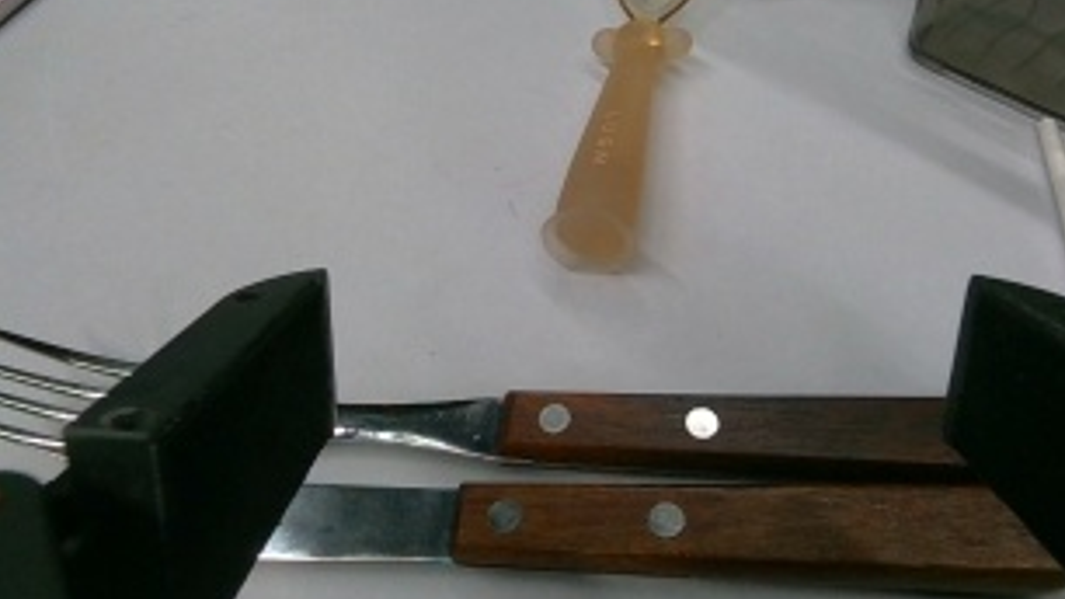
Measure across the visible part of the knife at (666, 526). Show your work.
Physical size ≈ 1.4 cm
Endpoints: (664, 571), (668, 484)
Size in pixels = √((668 − 664)² + (571 − 484)²) = 87 px
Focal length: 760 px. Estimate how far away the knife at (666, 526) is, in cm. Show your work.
Depth = focal length × physical size ÷ size in pixels = 760 × 1.4 ÷ 87 = 12.2 cm
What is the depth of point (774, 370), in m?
0.150
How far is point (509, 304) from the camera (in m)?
0.166
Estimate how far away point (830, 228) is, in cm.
17.1
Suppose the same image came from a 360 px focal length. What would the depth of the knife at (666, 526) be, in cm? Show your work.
Depth = focal length × physical size ÷ size in pixels = 360 × 1.4 ÷ 87 = 5.8 cm
